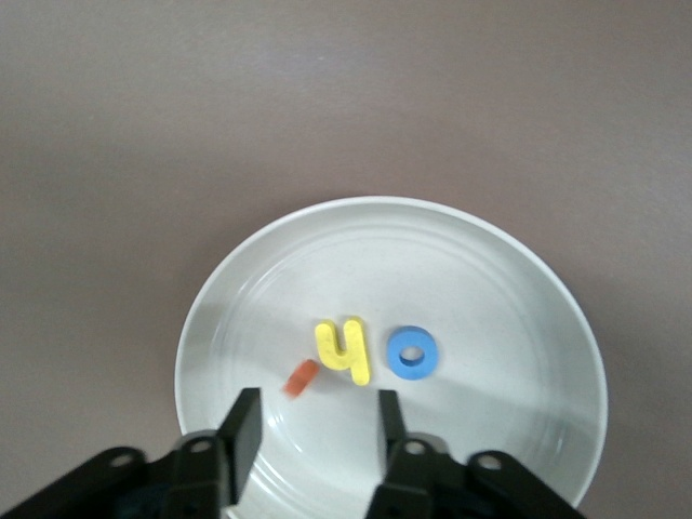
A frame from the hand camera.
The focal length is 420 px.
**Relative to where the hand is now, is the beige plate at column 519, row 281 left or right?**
right

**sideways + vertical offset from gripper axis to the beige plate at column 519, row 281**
right 8.6 centimeters, then up 4.8 centimeters

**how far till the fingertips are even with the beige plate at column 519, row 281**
2.5 centimeters

